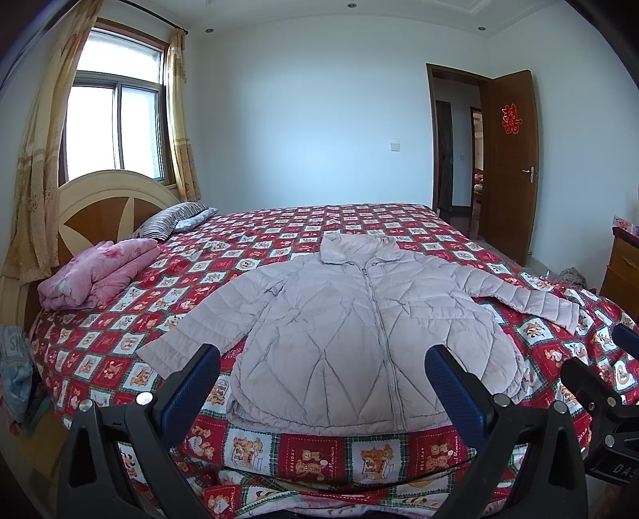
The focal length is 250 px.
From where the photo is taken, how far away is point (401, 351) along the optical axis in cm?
37.0

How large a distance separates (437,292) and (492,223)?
2.708 meters

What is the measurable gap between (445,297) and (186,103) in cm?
258.4

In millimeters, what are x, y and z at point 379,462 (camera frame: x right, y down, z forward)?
(77, 256, 256)

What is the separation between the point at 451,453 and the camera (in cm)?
24.0

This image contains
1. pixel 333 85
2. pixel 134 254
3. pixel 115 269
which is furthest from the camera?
pixel 333 85

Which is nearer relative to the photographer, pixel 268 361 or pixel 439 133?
pixel 268 361

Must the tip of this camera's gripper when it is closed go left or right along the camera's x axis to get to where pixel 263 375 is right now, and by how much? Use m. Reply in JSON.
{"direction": "left", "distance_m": 0.088}

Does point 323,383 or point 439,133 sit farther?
point 439,133

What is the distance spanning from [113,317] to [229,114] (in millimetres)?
2394

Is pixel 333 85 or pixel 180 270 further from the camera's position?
pixel 333 85

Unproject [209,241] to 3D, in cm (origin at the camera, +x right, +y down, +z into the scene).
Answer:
(-55.2, -16.1, 110.9)

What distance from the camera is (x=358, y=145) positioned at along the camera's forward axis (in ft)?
7.288

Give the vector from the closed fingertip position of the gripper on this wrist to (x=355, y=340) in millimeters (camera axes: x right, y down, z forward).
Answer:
(55, 74, 263)

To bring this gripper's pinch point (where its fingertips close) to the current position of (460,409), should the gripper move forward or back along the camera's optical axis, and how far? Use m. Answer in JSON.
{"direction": "back", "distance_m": 0.061}

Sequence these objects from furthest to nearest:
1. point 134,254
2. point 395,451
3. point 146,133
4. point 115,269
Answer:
1. point 146,133
2. point 134,254
3. point 115,269
4. point 395,451

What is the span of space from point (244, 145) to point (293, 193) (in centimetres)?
74.9

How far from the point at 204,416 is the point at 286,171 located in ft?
7.915

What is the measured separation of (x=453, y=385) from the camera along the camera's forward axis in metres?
0.078

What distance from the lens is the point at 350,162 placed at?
7.540 feet

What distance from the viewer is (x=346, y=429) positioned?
11.01 inches

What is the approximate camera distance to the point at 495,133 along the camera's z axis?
1.887 meters

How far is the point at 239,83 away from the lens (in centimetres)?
189.5

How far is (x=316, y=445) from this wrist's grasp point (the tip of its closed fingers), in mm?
248

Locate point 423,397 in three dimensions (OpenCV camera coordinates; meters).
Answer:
(0.144, 0.174, 0.298)

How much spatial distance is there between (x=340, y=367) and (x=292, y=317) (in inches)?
6.42

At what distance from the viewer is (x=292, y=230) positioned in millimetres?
1147
